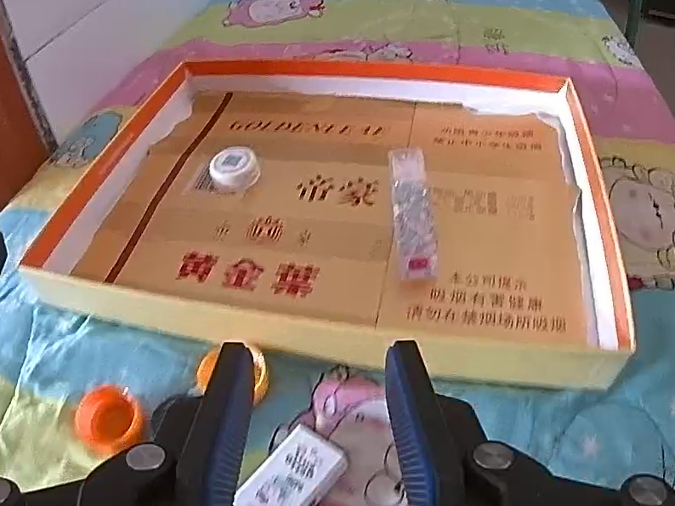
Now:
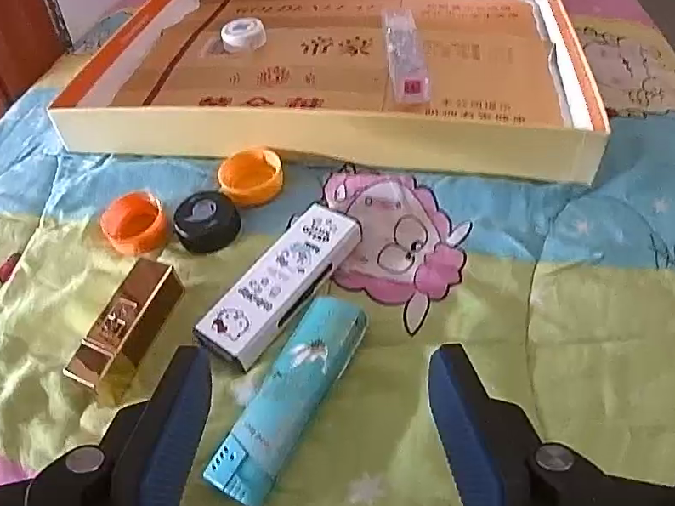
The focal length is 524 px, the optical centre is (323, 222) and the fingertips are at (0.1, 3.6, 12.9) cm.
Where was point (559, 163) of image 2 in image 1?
[575, 373]
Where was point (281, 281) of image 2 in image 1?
out of view
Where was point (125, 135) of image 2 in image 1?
[101, 306]
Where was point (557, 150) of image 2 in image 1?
[575, 363]
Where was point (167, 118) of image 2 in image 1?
[145, 303]
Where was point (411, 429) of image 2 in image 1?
out of view
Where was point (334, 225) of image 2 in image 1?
[319, 457]
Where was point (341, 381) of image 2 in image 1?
out of view
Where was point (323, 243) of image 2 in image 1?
[306, 479]
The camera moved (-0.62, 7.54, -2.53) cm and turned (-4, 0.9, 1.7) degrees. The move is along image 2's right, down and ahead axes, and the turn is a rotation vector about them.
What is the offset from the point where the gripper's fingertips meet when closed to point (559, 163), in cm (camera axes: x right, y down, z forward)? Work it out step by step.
In image 1: (575, 373)
Lens distortion: too large to triangulate
Depth by eye ≈ 22.6 cm
Right of the camera ≈ 11.1 cm
Down from the camera ≈ -2.7 cm
From the fingertips = (right, down, depth) − fingertips = (11.1, -2.7, 22.6) − (0.1, 3.6, 12.9) = (11.0, -6.3, 9.7) cm
Is that point where the fingertips would close? no
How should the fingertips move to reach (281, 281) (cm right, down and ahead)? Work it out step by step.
In image 1: out of view, so can't triangulate
Depth by eye ≈ 20.1 cm
Right of the camera = (x − centre x) × depth ÷ focal length = (281 − 323) × 20.1 ÷ 524 = -1.6 cm
Down from the camera = (y − centre y) × depth ÷ focal length = (281 − 222) × 20.1 ÷ 524 = 2.3 cm
From the fingertips = (right, down, depth) − fingertips = (-1.6, 2.3, 20.1) − (0.1, 3.6, 12.9) = (-1.7, -1.3, 7.2) cm
Is that point where the fingertips would close? no
